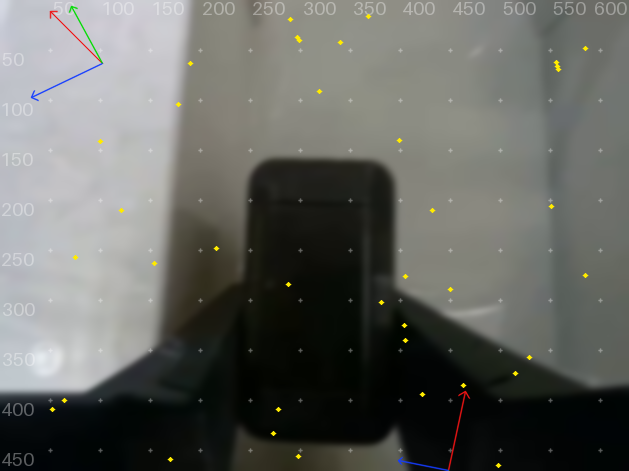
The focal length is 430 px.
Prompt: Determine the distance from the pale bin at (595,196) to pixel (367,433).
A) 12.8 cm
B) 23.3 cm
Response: A)

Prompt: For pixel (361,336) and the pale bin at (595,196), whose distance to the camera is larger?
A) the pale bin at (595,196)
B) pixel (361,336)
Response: A)

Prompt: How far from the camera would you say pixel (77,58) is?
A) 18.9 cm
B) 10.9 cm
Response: A)

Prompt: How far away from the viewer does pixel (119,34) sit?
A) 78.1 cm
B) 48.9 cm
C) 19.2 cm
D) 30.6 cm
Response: C)

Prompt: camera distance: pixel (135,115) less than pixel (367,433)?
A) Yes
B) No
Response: B)

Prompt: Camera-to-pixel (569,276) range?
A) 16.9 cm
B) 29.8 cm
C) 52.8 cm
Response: A)

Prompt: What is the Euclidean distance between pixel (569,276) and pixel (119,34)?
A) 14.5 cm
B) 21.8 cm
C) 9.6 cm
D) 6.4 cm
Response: B)

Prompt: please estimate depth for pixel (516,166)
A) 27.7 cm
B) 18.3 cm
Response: B)

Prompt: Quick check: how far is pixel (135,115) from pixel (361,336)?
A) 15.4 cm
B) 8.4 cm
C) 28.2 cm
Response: A)

